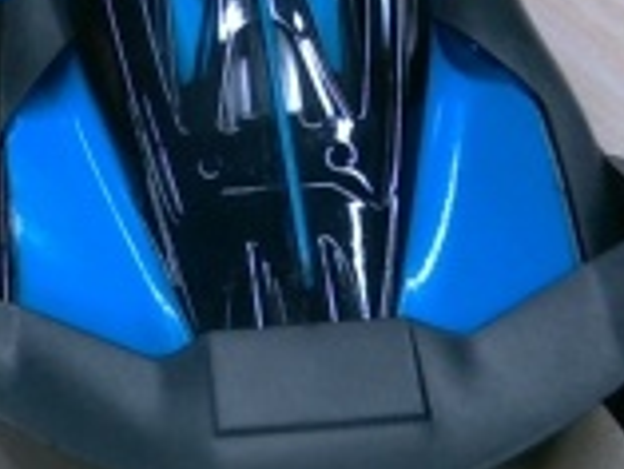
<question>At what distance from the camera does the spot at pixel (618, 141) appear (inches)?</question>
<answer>~4.9in</answer>
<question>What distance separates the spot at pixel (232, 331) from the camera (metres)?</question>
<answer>~0.063m</answer>
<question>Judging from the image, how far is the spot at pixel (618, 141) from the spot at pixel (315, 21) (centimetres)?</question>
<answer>~6.3cm</answer>
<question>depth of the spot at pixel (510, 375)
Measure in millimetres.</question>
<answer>~65mm</answer>
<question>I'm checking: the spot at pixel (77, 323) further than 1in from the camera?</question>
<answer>yes</answer>
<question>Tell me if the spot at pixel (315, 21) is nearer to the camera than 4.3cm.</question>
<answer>no</answer>
